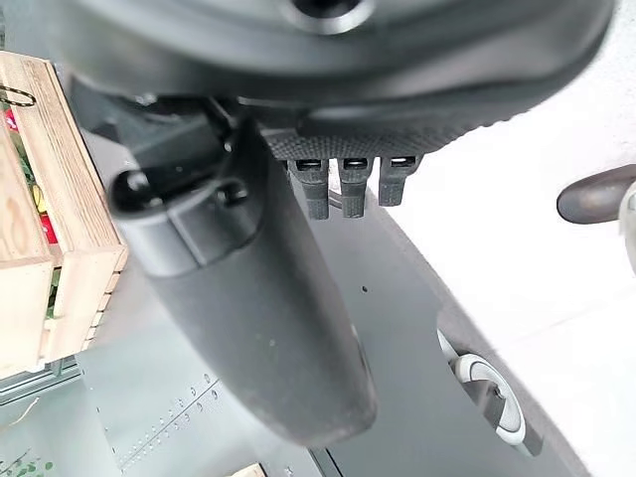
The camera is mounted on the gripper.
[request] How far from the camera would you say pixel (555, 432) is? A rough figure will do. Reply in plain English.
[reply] Measured from the camera, pixel (555, 432) is 51cm away.
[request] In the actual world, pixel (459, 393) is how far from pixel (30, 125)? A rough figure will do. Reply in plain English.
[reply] A straight line from pixel (459, 393) to pixel (30, 125) would be 83cm long.
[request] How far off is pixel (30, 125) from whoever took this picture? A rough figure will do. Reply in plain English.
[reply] From where the picture was taken, pixel (30, 125) is about 48cm away.
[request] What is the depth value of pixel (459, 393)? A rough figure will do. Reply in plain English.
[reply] The picture puts pixel (459, 393) at a depth of 50cm.
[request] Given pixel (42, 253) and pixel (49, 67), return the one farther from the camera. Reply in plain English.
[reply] Of the two, pixel (42, 253) and pixel (49, 67), the farther is pixel (49, 67).
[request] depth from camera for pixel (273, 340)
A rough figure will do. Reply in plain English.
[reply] Pixel (273, 340) lies at roughly 7cm from the camera.
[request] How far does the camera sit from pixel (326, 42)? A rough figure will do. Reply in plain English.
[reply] Along the camera's viewing axis, pixel (326, 42) is 5cm out.
